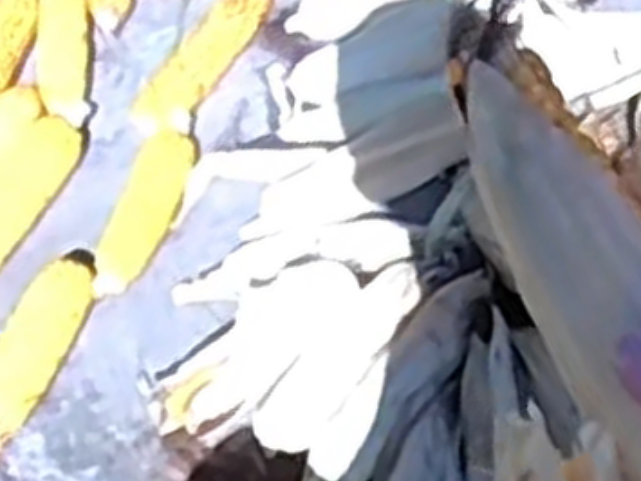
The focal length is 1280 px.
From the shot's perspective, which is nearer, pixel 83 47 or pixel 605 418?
pixel 605 418

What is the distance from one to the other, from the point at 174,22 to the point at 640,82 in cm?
49.5

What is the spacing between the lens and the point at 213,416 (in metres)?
1.05

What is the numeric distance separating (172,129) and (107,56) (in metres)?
0.17

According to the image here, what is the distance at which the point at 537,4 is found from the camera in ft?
4.09

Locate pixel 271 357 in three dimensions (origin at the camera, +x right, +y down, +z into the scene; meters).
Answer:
(-0.039, 0.095, 1.050)

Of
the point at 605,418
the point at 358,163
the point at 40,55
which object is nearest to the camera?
the point at 605,418

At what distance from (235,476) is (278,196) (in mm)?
276

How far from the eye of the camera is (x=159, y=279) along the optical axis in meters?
1.16

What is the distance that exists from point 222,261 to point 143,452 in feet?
0.63

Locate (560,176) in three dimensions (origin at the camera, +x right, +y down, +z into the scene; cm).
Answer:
(7.8, -2.1, 41.0)

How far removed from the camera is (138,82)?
1337 mm

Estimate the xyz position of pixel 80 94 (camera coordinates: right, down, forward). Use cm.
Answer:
(-23.5, -14.2, 130.7)

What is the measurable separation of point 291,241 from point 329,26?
28.8 cm

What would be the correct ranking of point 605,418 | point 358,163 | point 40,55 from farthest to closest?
point 40,55, point 358,163, point 605,418

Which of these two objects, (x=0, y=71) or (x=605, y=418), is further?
(x=0, y=71)

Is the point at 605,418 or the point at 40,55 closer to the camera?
the point at 605,418

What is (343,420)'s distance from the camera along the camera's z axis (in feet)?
3.30

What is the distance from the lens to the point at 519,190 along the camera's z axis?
41.6 centimetres

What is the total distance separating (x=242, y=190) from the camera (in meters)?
1.20

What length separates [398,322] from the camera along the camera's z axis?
1.04 m

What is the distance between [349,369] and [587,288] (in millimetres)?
644

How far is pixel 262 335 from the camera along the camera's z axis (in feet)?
3.46
